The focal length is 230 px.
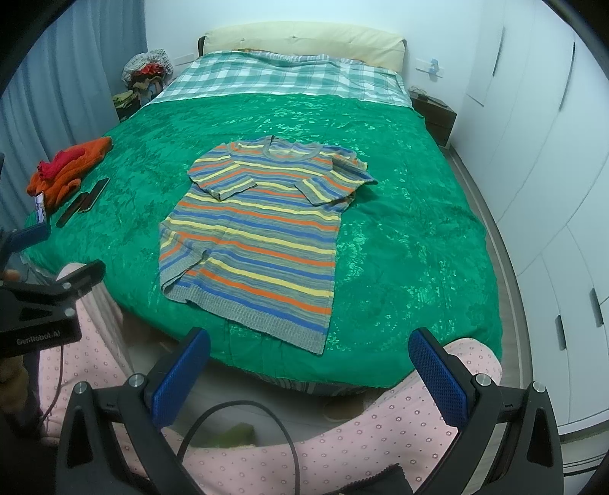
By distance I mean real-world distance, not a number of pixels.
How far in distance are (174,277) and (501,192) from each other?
1.593 meters

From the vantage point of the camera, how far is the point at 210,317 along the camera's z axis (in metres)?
0.319

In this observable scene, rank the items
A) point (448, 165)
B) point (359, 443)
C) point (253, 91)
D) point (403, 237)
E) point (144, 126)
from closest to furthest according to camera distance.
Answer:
point (359, 443)
point (403, 237)
point (448, 165)
point (144, 126)
point (253, 91)

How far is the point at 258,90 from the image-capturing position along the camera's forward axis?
1.080 metres

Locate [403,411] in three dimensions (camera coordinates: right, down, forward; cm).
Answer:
(11.0, 17.4, 21.3)

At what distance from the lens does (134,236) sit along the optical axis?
398mm

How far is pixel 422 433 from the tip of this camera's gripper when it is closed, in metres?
0.192

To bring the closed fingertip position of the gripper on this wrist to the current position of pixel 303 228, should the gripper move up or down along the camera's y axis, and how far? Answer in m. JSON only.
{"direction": "up", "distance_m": 0.096}

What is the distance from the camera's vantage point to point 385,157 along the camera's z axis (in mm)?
583

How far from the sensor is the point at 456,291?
332 mm

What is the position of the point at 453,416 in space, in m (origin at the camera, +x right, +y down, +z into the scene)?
(0.055, 0.059, 0.061)

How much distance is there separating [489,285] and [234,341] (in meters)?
0.446

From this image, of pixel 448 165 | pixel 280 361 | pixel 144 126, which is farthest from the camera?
pixel 144 126

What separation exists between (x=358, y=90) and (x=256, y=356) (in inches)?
57.14

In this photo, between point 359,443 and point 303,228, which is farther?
point 303,228

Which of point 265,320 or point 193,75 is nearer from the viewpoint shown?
point 265,320

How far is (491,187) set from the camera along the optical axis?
3.594ft

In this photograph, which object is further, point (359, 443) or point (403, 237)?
point (403, 237)

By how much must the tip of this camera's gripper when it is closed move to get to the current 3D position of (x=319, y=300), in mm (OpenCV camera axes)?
(17, 22, 212)

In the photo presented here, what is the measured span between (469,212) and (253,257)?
1.630 feet

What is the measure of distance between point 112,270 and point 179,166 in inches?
13.88

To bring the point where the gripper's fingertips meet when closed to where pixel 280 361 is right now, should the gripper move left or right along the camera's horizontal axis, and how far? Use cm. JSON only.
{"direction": "left", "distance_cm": 3.8}

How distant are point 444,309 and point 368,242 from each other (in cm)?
17.7

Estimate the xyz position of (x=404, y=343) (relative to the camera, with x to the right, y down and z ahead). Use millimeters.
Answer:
(137, 117, 298)

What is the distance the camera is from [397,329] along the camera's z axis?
311mm

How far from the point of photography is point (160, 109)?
96.9cm

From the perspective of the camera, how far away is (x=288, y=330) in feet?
1.034
